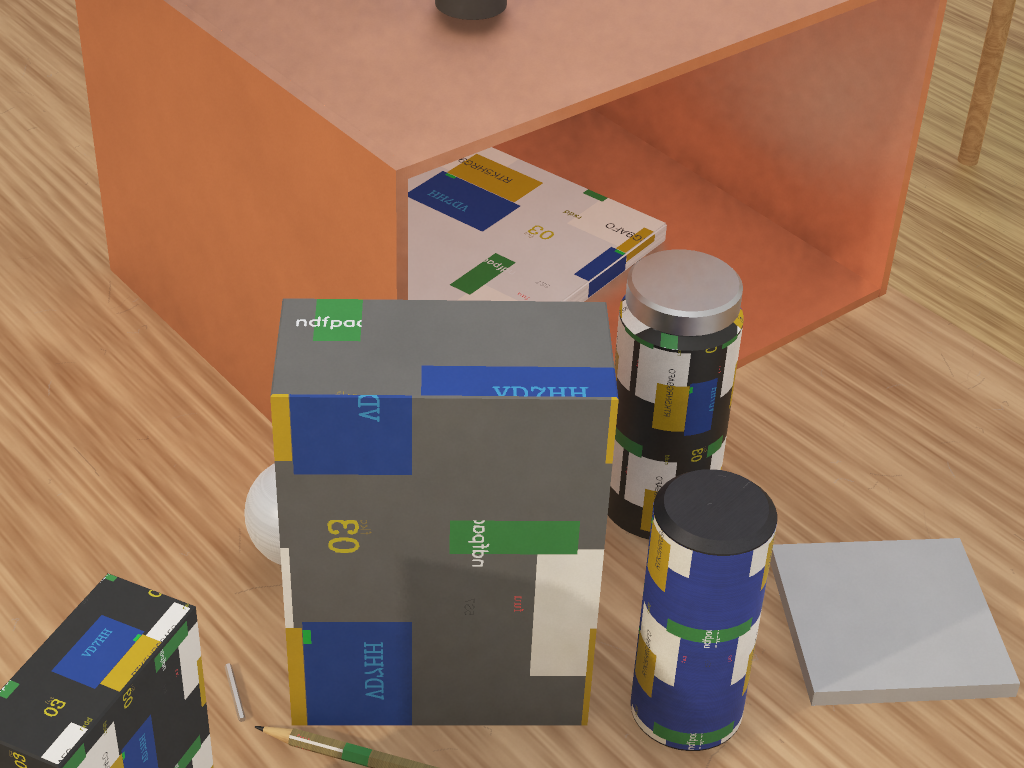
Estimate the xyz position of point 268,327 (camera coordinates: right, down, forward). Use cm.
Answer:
(-13.1, -3.0, 93.5)

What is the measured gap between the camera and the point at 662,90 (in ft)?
3.901

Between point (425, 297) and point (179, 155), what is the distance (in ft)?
0.590

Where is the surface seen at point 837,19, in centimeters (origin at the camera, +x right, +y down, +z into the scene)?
(19.4, -21.8, 103.7)

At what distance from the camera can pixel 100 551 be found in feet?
2.934

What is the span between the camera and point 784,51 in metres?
1.082

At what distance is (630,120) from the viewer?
1.229 meters

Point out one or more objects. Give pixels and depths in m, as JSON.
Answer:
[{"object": "box", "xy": [442, 507], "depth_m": 0.725}, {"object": "tile", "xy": [890, 622], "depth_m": 0.862}]

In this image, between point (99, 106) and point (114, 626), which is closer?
point (114, 626)

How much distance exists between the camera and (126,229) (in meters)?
1.044

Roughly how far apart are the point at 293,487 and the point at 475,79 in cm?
23.5

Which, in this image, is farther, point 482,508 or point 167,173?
point 167,173

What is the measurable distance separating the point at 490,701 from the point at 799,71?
477mm

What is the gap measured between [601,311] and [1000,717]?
287mm

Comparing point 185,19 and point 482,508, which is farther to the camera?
point 185,19

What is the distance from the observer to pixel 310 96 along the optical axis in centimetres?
81.5

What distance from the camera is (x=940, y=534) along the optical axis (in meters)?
0.927

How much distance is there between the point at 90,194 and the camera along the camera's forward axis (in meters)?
1.158
